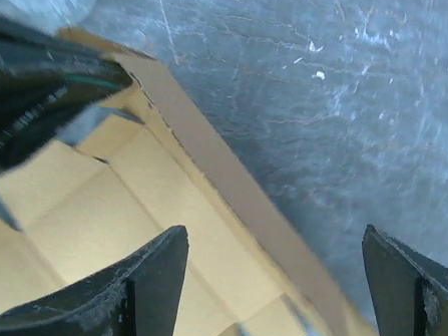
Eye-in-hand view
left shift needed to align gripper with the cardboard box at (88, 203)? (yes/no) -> Yes
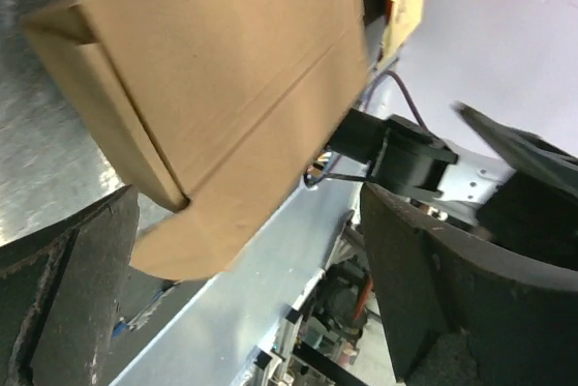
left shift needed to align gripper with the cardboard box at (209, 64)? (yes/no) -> Yes
